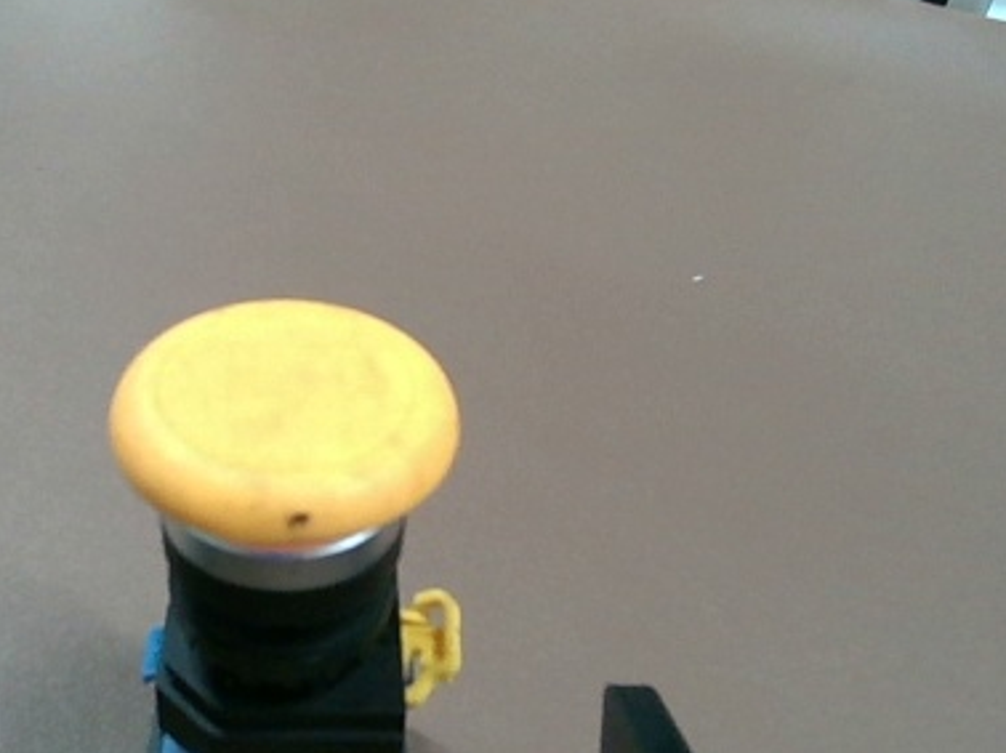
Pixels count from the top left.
<question>From this photo, how wide is the orange cap?</question>
<answer>3.7cm.</answer>
<question>What's the z-distance of the orange cap from the camera?</question>
<answer>10.7cm.</answer>
